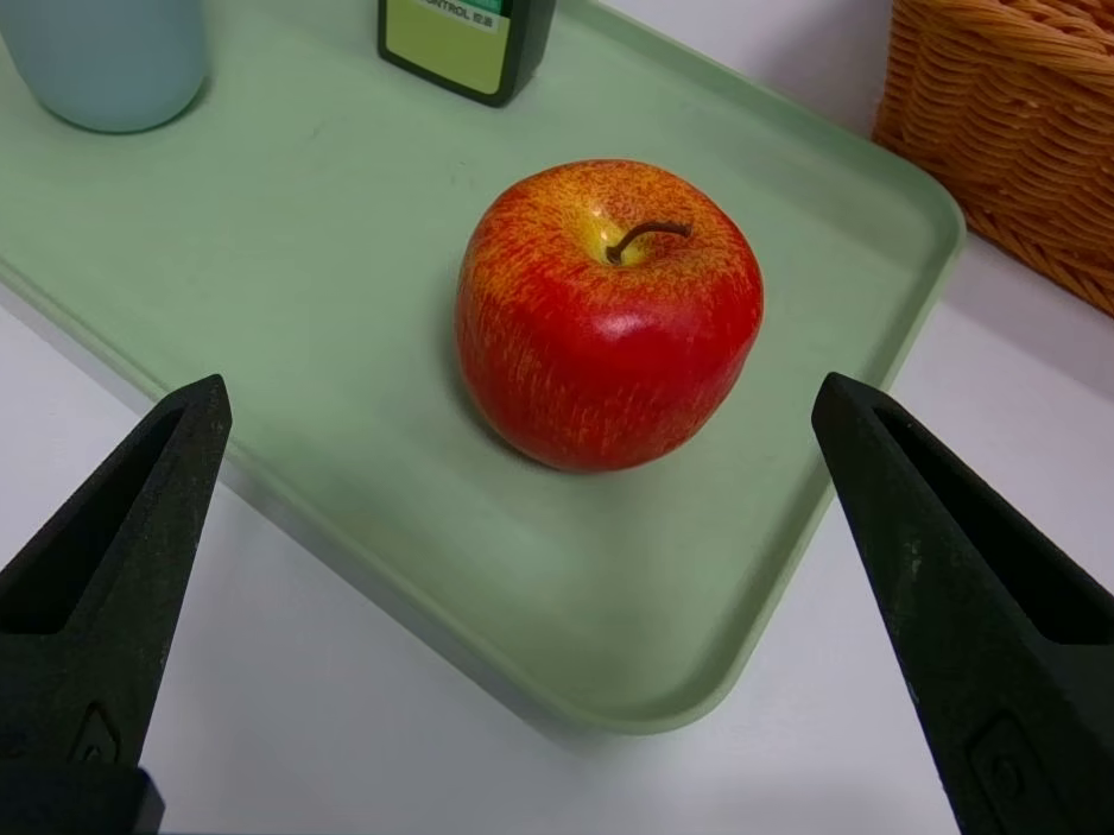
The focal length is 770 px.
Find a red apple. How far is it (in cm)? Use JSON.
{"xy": [609, 314], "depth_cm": 17.0}
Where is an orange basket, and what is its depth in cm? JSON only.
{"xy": [1063, 141], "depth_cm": 25.7}
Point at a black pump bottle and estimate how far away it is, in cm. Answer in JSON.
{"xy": [466, 45], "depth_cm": 29.3}
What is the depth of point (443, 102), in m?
0.309
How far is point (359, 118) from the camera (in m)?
0.299
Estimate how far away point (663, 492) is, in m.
0.227
